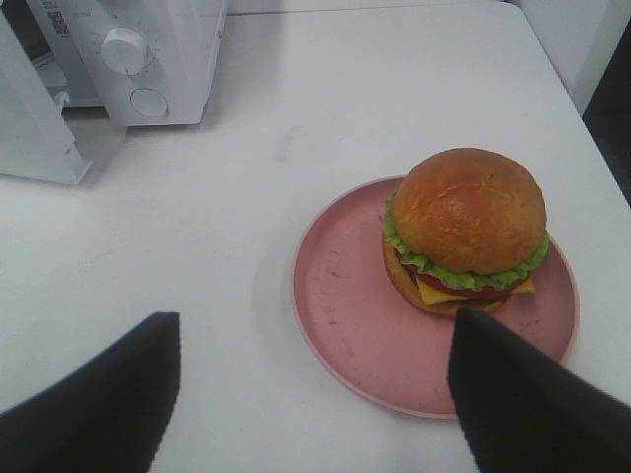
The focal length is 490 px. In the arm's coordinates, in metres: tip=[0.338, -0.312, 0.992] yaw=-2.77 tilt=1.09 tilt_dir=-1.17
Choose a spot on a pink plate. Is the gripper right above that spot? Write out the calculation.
Pink plate: at (345, 326)
Spot straight below the gripper: below the image
Error right in the image ≈ 0.014 m
Error up in the image ≈ 0.133 m
Image right, in the arm's axes = (cos(yaw), sin(yaw)) = (cos(-2.77), sin(-2.77)) = (-0.932, -0.363)
Image up, in the arm's axes = (-sin(yaw), cos(yaw)) = (0.363, -0.932)
Move = error right × image right + error up × image up = 0.014 × (-0.932, -0.363) + 0.133 × (0.363, -0.932) = (0.035, -0.129) m
Goal = tip + move = (0.338, -0.312) + (0.035, -0.129) = (0.373, -0.441) m
Length of the move = √(0.035² + (-0.129)²) = 0.134 m
Lined up (within 0.02 m)? 0.134 ≥ 0.02, so no
